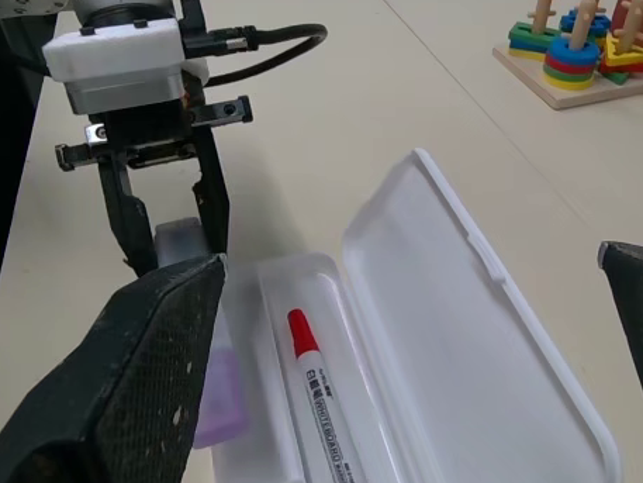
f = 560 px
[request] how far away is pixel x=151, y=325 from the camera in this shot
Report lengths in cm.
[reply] 7.4 cm
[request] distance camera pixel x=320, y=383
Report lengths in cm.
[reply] 29.8 cm
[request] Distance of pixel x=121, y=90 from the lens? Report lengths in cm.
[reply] 21.1 cm
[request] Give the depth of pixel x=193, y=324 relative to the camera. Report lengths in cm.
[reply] 8.9 cm
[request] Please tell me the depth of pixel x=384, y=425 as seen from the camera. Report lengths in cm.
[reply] 28.5 cm
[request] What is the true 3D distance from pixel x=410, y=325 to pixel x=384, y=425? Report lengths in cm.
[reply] 5.2 cm
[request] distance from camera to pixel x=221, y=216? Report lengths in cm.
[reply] 28.0 cm
